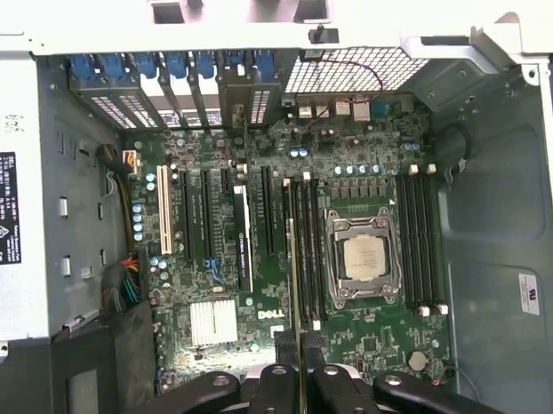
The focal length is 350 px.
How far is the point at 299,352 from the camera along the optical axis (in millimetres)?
142

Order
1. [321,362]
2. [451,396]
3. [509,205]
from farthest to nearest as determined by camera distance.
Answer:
[509,205], [321,362], [451,396]

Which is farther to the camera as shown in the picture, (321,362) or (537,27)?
(537,27)

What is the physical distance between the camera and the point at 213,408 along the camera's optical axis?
9.9 centimetres

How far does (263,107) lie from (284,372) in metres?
0.243

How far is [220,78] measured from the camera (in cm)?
25.5

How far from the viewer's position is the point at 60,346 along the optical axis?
20.0 centimetres

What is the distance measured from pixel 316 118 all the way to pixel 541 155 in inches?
7.70

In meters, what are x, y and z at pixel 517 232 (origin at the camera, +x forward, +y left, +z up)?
(0.278, -0.193, -0.020)

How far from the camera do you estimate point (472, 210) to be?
1.097ft

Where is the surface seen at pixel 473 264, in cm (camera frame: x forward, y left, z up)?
(33.5, -19.0, -5.5)

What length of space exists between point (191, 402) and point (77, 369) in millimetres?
155

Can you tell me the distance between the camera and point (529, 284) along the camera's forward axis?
0.879 ft

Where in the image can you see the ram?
(292, 279)

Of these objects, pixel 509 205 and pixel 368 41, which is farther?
pixel 509 205

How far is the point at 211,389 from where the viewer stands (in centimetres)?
10.2

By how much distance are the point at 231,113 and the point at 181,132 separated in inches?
2.81

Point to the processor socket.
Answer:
(364,258)

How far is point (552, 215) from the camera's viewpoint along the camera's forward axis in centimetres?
23.8
